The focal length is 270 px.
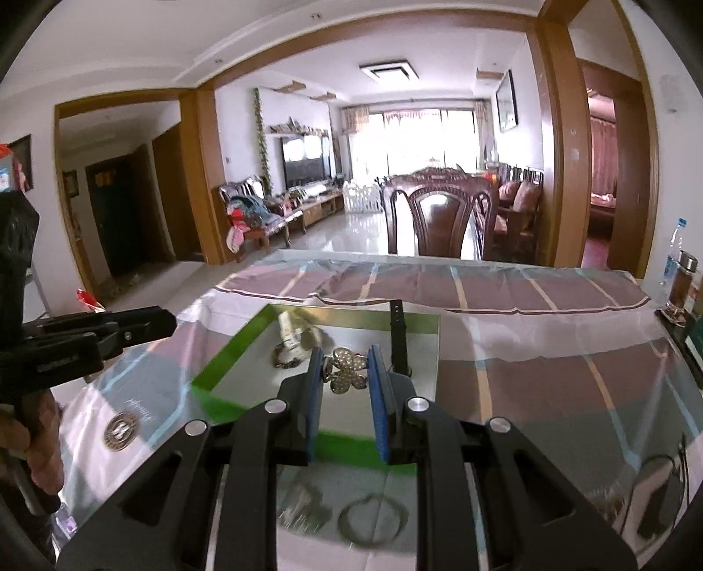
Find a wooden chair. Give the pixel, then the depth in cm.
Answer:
(438,219), 95.7 cm

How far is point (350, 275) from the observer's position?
2.199ft

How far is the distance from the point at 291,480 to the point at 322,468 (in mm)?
38

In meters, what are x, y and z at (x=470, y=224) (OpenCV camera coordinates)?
(0.472, -0.235, 0.948)

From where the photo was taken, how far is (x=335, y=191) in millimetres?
5046

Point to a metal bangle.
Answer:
(371,521)

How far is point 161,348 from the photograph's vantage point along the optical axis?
455 mm

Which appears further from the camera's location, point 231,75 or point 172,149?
point 172,149

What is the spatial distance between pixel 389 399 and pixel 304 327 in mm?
339

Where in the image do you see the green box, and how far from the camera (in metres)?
(216, 368), 0.314 metres

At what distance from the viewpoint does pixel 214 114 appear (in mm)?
2591

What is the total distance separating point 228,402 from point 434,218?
92.7cm

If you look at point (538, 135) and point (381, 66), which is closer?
point (538, 135)

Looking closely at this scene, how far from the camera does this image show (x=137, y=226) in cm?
358.7

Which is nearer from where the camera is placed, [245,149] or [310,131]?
[245,149]

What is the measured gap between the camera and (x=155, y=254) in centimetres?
378.8

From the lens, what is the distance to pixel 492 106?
3.957m

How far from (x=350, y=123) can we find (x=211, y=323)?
239.03 inches

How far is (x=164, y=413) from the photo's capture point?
0.303m

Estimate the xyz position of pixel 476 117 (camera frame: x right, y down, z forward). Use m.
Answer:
(2.677, -3.512, 4.378)
